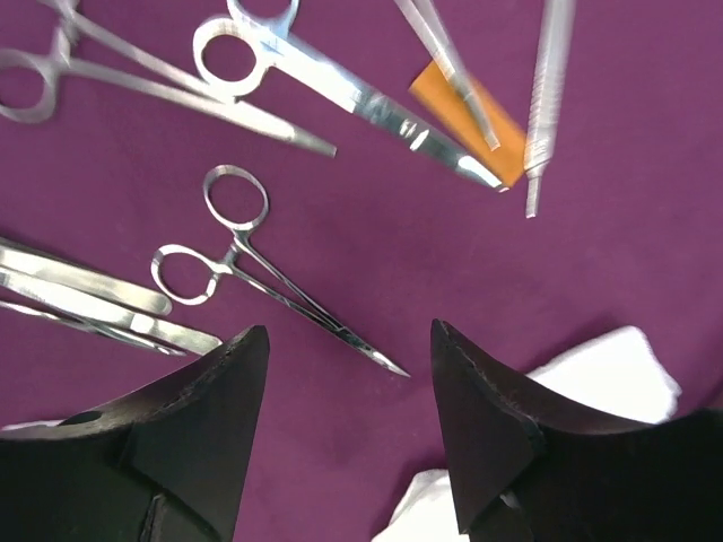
Along the camera's viewing axis, the scalpel located at column 549, row 102 is 18.6 cm out.
Of the spot at column 122, row 421 and the small clamp located at column 341, row 331, the more remote from the camera is the small clamp located at column 341, row 331.
Between the scalpel located at column 549, row 102 and the small clamp located at column 341, row 331, the distance is 13.3 cm.
The spot at column 546, row 171 lies at a distance from the spot at column 109, row 26 of about 18.7 cm.
The spot at column 546, row 105 has a depth from the camera of 18.6 cm.
The camera sees the spot at column 513, row 138 at a depth of 18.8 cm.
The spot at column 546, row 171 appears at a camera distance of 19.2 cm.
Measured from the camera, the closer of the spot at column 635, row 308 and the spot at column 109, row 26 is the spot at column 109, row 26.
